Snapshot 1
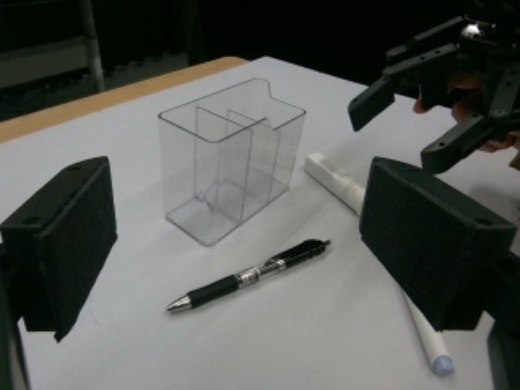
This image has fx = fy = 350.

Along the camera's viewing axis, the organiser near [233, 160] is 0.261 meters out.
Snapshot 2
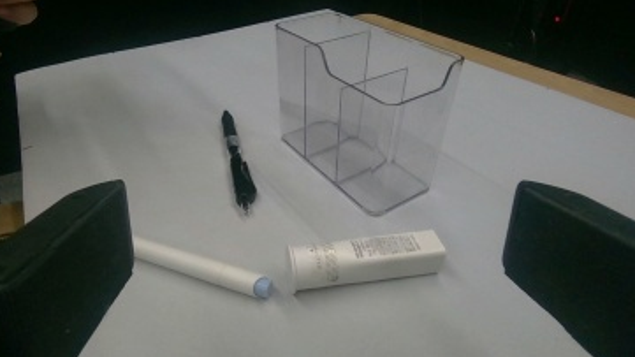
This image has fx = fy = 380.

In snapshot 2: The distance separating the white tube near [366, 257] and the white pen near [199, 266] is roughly 0.095 meters.
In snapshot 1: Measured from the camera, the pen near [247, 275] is 0.265 meters away.
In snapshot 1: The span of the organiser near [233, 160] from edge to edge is 0.133 meters.
